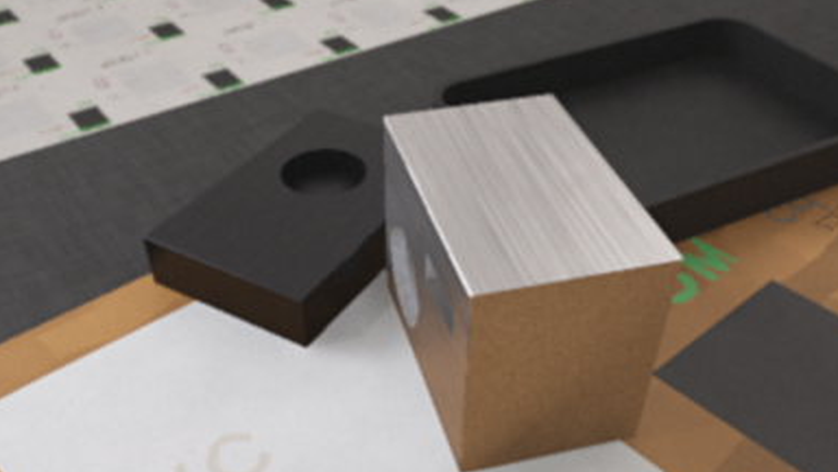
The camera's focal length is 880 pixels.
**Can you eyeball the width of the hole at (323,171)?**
1.4in

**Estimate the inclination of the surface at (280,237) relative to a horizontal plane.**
0 degrees

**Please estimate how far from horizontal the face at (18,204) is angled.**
0 degrees

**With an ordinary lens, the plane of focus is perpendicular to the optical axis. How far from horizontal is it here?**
53 degrees

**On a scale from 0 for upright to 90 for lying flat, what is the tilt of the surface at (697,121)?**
90 degrees

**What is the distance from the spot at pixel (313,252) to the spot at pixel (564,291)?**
4.6in

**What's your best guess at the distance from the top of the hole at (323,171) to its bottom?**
0.3in

